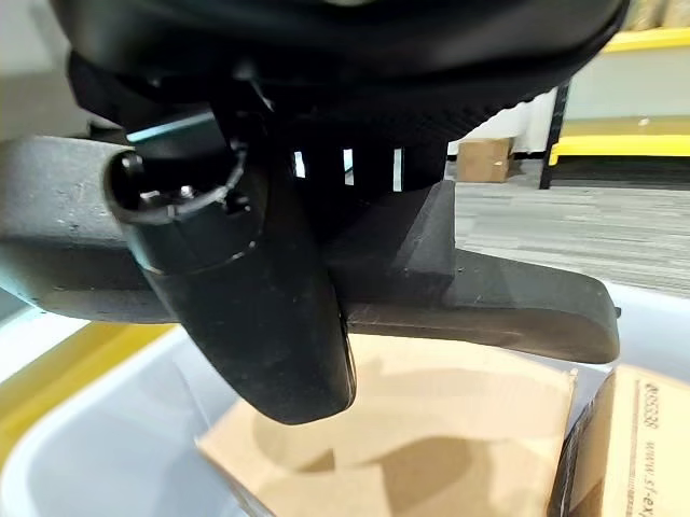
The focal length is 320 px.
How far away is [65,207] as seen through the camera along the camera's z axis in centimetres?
5.7

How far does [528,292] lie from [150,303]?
84 millimetres

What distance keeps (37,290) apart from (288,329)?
0.05 m

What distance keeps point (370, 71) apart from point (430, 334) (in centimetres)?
5.7

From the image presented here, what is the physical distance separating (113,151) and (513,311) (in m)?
0.09

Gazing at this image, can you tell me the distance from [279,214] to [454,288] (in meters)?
0.04

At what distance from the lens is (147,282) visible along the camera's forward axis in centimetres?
6.2

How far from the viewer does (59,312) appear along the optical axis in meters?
0.07

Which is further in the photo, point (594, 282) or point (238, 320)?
point (594, 282)

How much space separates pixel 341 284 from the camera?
2.74 inches

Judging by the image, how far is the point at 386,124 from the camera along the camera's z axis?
57 mm

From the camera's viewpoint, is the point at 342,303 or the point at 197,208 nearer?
the point at 197,208

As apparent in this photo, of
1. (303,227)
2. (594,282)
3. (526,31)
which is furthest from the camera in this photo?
(594,282)

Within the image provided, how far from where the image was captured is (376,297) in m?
0.07

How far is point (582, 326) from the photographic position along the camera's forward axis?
0.08m

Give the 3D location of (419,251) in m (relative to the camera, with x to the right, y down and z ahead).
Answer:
(0.016, -0.004, 0.071)

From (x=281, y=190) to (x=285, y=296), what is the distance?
0.02 meters

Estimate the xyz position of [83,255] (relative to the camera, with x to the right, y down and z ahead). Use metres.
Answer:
(-0.046, -0.002, 0.057)

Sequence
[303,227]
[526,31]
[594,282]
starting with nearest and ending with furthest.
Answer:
[526,31]
[303,227]
[594,282]

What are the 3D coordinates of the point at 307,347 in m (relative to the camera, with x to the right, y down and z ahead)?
(-0.008, 0.017, 0.069)

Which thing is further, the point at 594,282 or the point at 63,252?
the point at 594,282

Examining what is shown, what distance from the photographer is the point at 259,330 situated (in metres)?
0.06

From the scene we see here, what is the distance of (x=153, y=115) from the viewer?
4.9 centimetres
